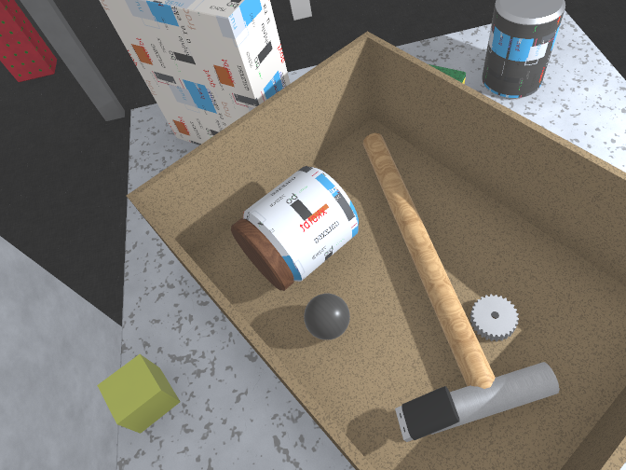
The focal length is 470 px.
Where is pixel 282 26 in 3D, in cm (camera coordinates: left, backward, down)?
(13.2, -209.7, -92.6)

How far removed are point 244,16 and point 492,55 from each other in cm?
30.4

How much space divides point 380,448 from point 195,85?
1.324 feet

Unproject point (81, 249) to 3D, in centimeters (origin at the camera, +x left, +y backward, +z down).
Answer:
(76.0, -159.0, 4.7)

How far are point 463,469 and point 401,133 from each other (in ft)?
1.199

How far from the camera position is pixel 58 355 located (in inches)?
37.08

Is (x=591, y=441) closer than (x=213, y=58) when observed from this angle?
Yes

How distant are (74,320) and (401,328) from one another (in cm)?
83.5

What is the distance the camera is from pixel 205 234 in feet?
1.696

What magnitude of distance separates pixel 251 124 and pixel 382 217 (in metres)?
0.170

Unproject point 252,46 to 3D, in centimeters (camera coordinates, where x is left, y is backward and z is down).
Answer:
(5.6, -44.8, -17.9)

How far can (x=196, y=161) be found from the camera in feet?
1.464

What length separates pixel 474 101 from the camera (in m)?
0.431

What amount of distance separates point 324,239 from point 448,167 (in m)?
0.191

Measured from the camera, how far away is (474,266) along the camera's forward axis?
46.3 cm

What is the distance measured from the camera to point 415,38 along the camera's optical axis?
191.7 cm

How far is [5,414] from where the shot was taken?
2.534 ft

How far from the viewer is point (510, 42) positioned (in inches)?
20.34

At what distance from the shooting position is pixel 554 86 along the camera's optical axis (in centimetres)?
58.1
